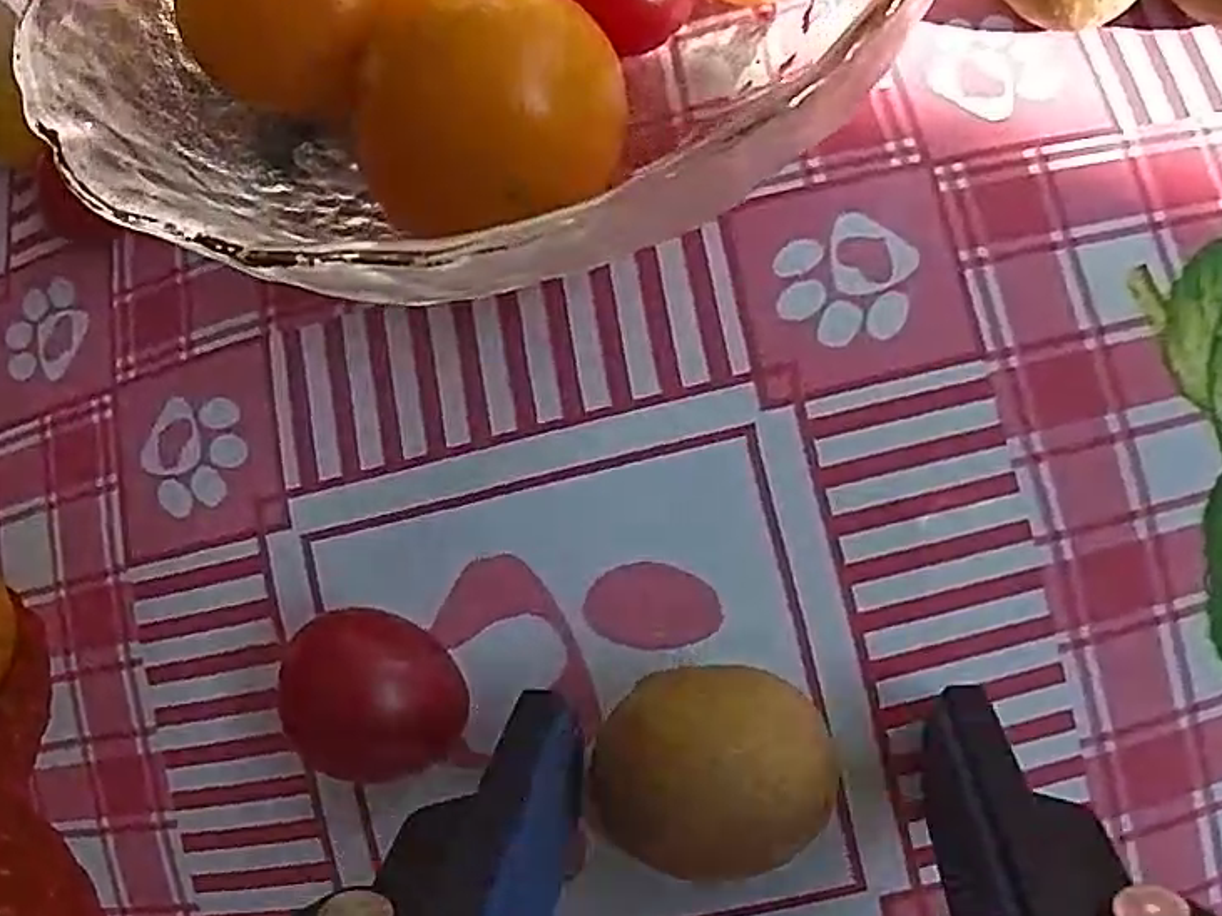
Suppose the red tomato @ (376, 704) is rotated so it points at the round brown-green kiwi-like fruit @ (711, 779). Does it then point left or right in the camera's view?
1) right 2) left
=> 1
If someone pokes the left side of the round brown-green kiwi-like fruit @ (711, 779) from the camera's perspective, does it slide closer or farther with respect to the orange tomato @ (488, 116)?
1) closer 2) farther
=> 2
Is the red tomato @ (376, 704) lost if only the right half of the frame is kept?
1) no 2) yes
=> 2
